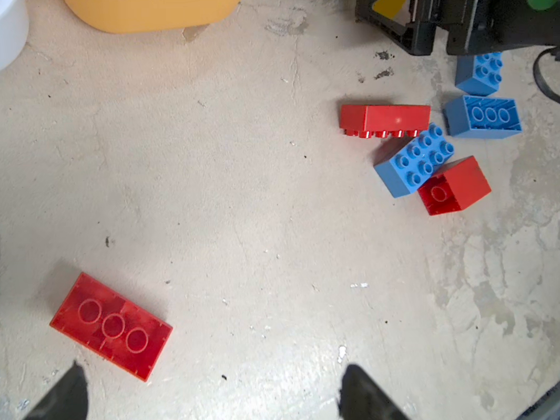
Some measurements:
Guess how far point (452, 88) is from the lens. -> 0.382 m.
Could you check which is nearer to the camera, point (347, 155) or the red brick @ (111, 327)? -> The red brick @ (111, 327).
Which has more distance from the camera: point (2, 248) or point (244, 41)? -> Point (244, 41).
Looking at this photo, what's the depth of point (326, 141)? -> 0.308 m.
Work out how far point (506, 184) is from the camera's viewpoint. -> 0.388 m.
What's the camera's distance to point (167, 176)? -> 0.245 m.
